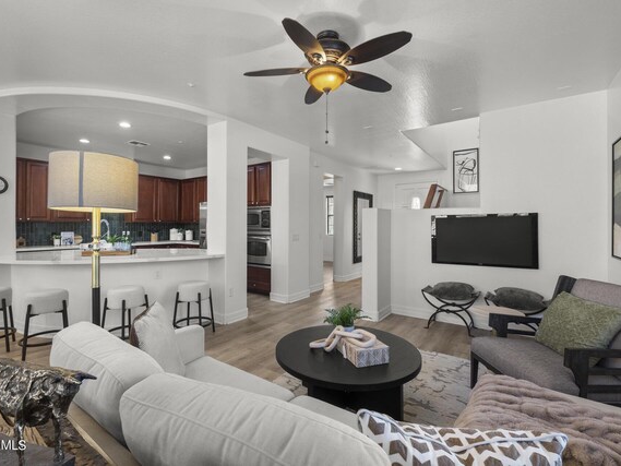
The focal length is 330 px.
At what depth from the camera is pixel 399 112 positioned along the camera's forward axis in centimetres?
403

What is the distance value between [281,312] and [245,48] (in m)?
3.38

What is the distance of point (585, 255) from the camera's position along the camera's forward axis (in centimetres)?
351

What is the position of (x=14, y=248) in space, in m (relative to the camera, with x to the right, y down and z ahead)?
(-3.72, 0.19, 3.96)

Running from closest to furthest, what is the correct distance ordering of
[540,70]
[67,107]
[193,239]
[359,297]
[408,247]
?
[540,70] → [67,107] → [408,247] → [359,297] → [193,239]

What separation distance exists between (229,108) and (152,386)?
3.52 metres

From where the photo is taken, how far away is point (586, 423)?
1251mm

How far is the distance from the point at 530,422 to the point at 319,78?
86.1 inches

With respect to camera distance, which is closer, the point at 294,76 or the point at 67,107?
the point at 294,76

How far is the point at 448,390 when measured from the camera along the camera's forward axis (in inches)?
99.2

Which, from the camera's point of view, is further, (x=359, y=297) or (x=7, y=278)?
(x=359, y=297)

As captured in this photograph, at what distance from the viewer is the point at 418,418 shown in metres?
2.13

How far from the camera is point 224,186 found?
413 cm

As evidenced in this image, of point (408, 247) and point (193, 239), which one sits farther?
point (193, 239)

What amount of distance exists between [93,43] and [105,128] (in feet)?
8.35

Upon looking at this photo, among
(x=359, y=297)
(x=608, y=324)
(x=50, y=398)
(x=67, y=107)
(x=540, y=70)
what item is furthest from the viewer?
(x=359, y=297)

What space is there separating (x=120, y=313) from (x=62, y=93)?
2.37 meters

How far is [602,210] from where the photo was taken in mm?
3423

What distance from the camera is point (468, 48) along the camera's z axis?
8.52 ft

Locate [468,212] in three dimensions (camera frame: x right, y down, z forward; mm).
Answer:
(1973, -257, 4153)

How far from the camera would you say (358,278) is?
773 centimetres

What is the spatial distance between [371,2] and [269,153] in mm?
3009

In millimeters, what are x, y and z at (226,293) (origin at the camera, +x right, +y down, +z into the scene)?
(-1087, 776, 4162)
